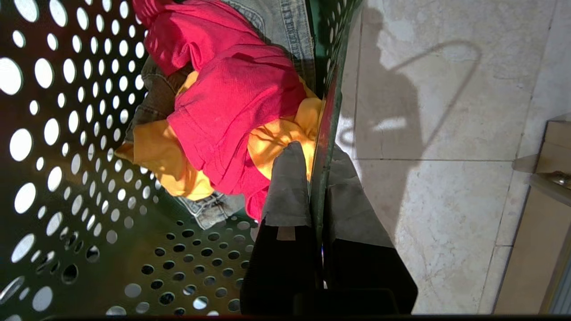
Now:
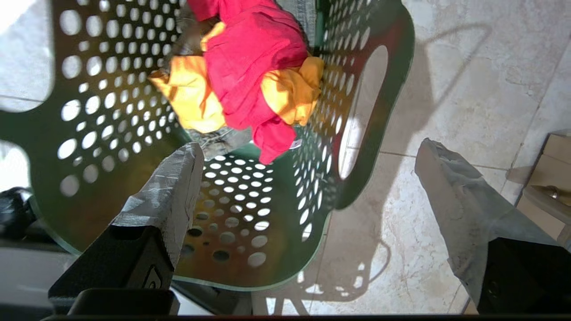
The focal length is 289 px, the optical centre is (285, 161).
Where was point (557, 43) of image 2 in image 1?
[537, 37]
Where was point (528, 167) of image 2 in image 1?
[533, 155]
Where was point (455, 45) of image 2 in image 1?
[439, 53]
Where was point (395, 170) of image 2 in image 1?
[401, 175]
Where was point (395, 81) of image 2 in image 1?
moved
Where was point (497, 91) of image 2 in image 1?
[487, 88]
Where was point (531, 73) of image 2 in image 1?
[518, 67]
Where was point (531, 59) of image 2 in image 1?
[514, 54]
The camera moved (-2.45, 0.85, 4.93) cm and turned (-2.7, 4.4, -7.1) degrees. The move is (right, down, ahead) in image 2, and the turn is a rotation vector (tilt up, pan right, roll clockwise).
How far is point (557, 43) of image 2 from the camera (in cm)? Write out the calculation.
In image 1: (537, 37)
Lens distortion: small
With the camera's turn undone = (537, 37) rotated by (2.7, -4.4, 7.1) degrees = (518, 59)
Shift in x = 518 - 557 = -39 px
Pixels from centre = 518 - 285 = 233 px
Depth = (focal length * move right - pixels from centre * move ahead) / shift = (289 * (-2.45) - 233 * 4.93) / (-39) = (-708.05 - 1148.69) / (-39) = -1856.74 / (-39) = 47.6 cm
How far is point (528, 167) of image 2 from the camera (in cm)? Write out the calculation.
In image 1: (533, 155)
Lens distortion: small
With the camera's turn undone = (533, 155) rotated by (2.7, -4.4, 7.1) degrees = (496, 170)
Shift in x = 496 - 528 = -32 px
Pixels from centre = 496 - 285 = 211 px
Depth = (focal length * move right - pixels from centre * move ahead) / shift = (289 * (-2.45) - 211 * 4.93) / (-32) = (-708.05 - 1040.23) / (-32) = -1748.28 / (-32) = 54.6 cm
